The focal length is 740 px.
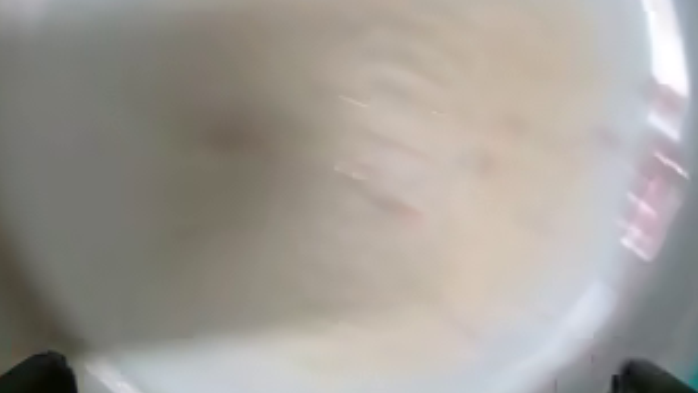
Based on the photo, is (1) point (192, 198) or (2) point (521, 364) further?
(2) point (521, 364)

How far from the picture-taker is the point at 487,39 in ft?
0.58

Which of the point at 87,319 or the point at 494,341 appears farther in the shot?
the point at 494,341

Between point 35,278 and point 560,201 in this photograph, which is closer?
point 35,278

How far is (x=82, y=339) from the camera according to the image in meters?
0.17

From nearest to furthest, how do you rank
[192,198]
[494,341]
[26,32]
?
1. [26,32]
2. [192,198]
3. [494,341]

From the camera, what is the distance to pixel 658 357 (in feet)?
0.65

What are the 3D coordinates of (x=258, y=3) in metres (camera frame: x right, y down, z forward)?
(-0.020, -0.044, 0.163)

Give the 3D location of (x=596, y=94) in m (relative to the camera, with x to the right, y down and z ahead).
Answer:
(0.062, -0.026, 0.183)

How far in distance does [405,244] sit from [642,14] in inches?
3.13

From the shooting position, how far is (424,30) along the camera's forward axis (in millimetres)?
172

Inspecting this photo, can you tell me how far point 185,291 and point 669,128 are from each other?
12.4 centimetres

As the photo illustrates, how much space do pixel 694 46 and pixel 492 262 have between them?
74 millimetres

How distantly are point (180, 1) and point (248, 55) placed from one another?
0.02 metres

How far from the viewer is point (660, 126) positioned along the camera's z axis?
0.18 metres

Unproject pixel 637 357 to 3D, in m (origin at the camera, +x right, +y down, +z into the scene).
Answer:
(0.076, 0.042, 0.198)

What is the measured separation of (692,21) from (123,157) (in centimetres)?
14.2

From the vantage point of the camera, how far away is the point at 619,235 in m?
0.19

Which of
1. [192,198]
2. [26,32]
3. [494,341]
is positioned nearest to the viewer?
[26,32]

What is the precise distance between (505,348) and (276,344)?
6.0 cm

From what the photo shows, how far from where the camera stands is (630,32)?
175 millimetres

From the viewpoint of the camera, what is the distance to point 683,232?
0.628 ft

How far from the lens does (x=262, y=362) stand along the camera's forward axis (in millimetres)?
184
